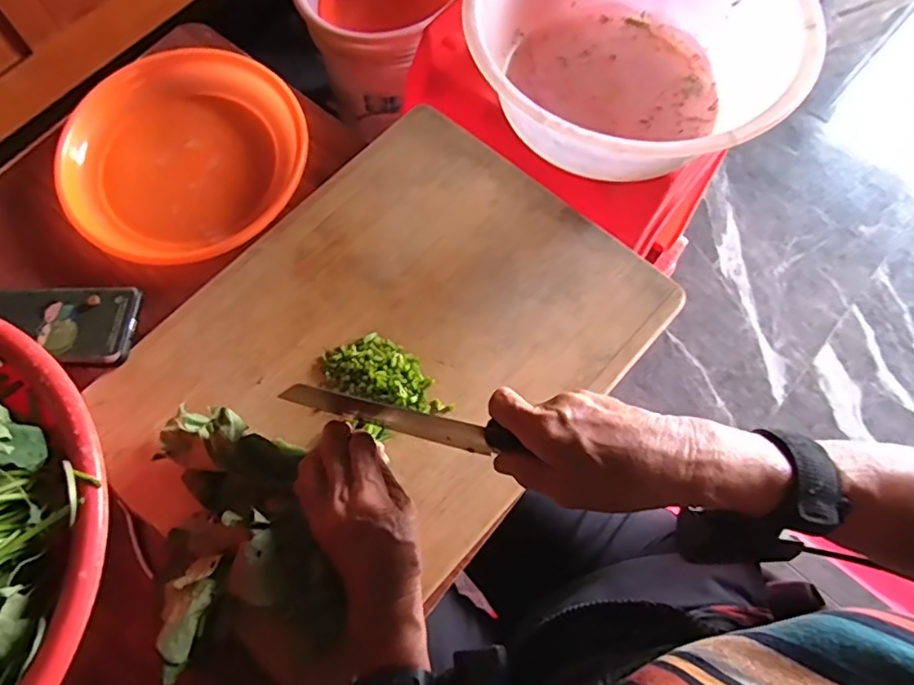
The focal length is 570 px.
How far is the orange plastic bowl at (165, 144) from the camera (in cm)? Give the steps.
Opposite edges: (54, 157), (307, 157)
Real size ≈ 24.1 cm
Apparent size = 307 - 54 = 253 px
Depth = focal length * real size / apparent size = 570 * 24.1 / 253 = 54.3 cm
